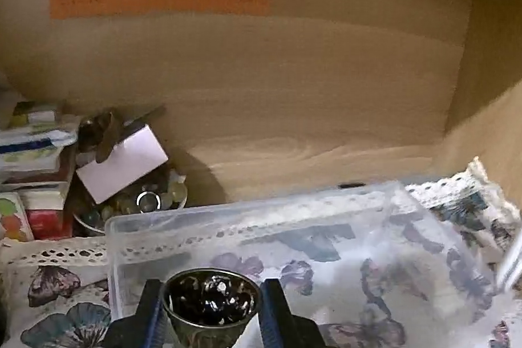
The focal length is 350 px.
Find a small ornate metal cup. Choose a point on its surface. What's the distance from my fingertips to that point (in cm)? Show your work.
Where the fingertips would meet: pixel (212, 292), depth ≈ 13.1 cm
Small ornate metal cup: pixel (211, 312), depth ≈ 12.1 cm
Forward = object depth − fingertip depth = 12.1 − 13.1 = -1.0 cm
Right of the fingertips ≈ 0.0 cm
Down from the fingertips ≈ 0.5 cm
Straight-line distance = √(forward² + right² + down²) = √((-1.0)² + 0.0² + 0.5²) = 1.1 cm
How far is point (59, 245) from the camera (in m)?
0.258
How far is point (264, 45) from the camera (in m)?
0.327
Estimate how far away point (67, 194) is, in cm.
26.1
